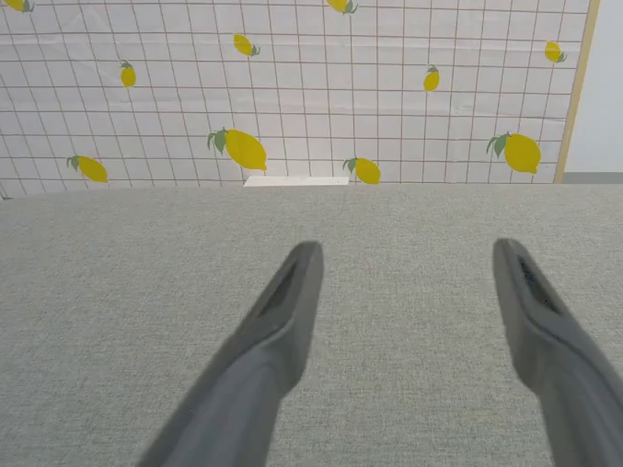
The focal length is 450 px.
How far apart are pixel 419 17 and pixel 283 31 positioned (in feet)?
0.837

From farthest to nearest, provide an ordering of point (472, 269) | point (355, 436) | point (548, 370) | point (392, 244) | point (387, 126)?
point (387, 126), point (392, 244), point (472, 269), point (355, 436), point (548, 370)

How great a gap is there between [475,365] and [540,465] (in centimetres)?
6.1

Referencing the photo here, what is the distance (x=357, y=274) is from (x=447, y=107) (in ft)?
2.214

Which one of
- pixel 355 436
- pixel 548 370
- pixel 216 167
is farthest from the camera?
pixel 216 167

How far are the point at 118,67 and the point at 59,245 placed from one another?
25.84 inches

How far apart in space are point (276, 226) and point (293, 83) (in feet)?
1.940

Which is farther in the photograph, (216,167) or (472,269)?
(216,167)

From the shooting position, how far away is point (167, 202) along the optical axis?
464mm

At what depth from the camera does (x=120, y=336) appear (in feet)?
0.982

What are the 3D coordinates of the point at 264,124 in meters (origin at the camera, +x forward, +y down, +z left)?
(0.963, -0.229, 0.095)

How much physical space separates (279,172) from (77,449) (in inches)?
31.98

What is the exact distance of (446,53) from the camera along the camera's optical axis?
82.8cm

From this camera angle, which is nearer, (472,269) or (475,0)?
(472,269)

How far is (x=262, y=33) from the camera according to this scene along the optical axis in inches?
34.03

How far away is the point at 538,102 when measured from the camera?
0.847m

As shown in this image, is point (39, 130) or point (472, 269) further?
point (39, 130)

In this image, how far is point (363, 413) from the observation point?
9.03 inches

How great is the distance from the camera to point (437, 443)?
21.0cm

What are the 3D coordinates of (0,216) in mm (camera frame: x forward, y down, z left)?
(487, -17, 300)

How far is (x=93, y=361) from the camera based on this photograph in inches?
11.16

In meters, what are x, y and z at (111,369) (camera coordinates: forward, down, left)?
(0.277, 0.076, 0.111)

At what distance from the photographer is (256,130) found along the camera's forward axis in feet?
3.193
